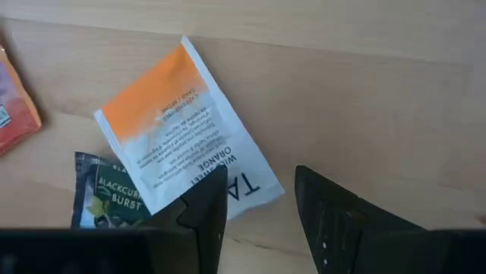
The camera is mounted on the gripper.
(1) If detections are sorted by top-left-origin y in ascending order, which comes first, the black sachet @ <110, 199> or the orange-red sachet @ <16, 99>?
Solution: The orange-red sachet
(2) Suppose a robot labels objects in order along a horizontal pass, and the orange-red sachet @ <16, 99> gets an earlier label than the black sachet @ <110, 199>. Did it start at the left or right?
Solution: Left
(3) Would moving the orange-red sachet @ <16, 99> leftward in the camera view bring it horizontally closer to the black sachet @ <110, 199>?
Solution: No
(4) Using the usual image convention with the origin at the top-left corner, which has a smaller row index: the orange-red sachet @ <16, 99> or the black sachet @ <110, 199>?
Solution: The orange-red sachet
